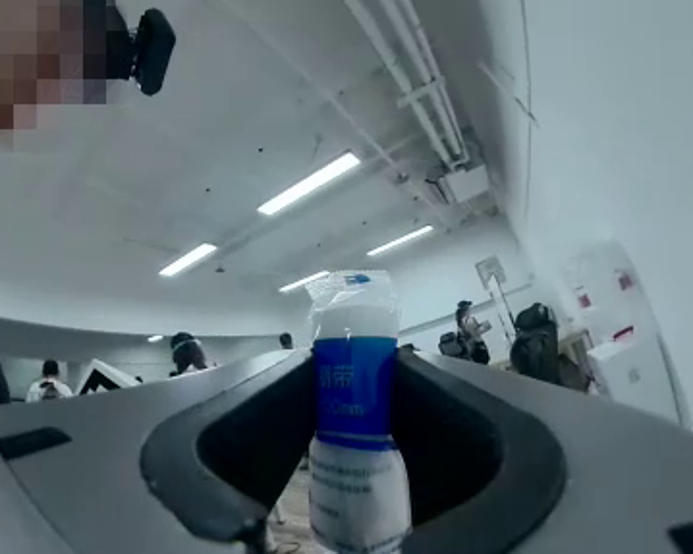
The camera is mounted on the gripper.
range the bottle located at <356, 462> to the surface at <126, 309>: 5.6 m.
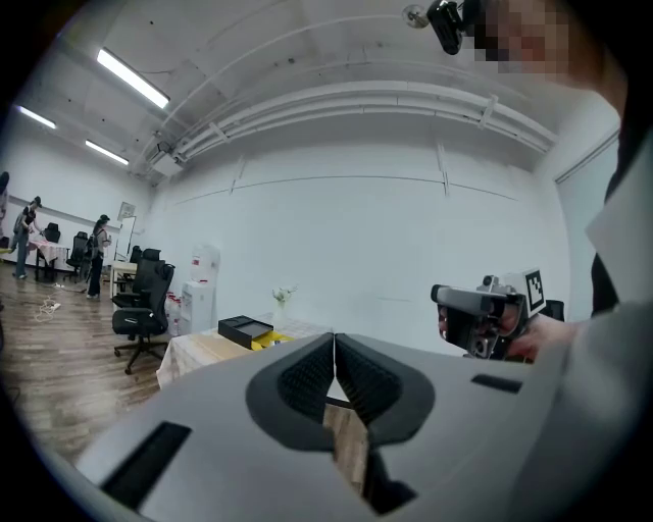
range the surface at <438, 144> to the yellow box located at <262, 340>: 2.3 m.
